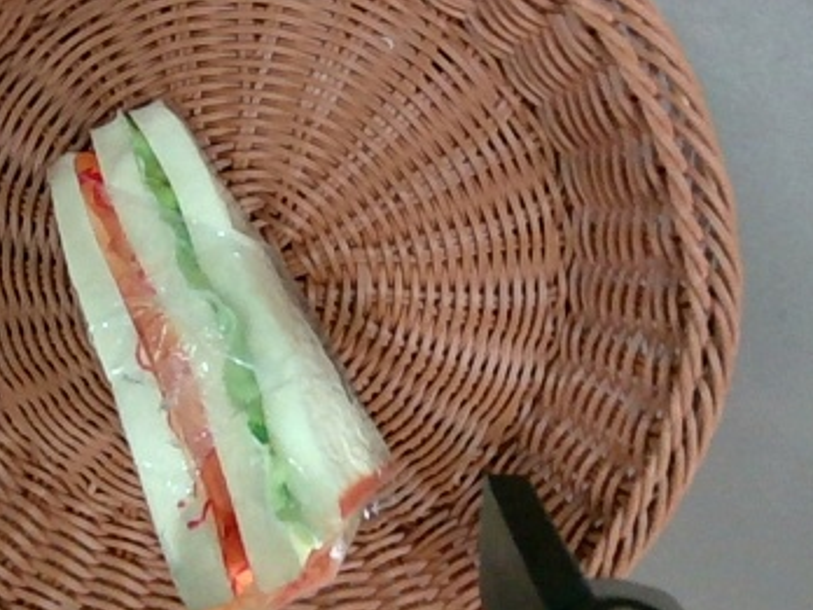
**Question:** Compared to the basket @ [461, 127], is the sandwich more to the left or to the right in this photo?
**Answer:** left

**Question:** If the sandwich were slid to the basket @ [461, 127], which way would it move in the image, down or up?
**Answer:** up

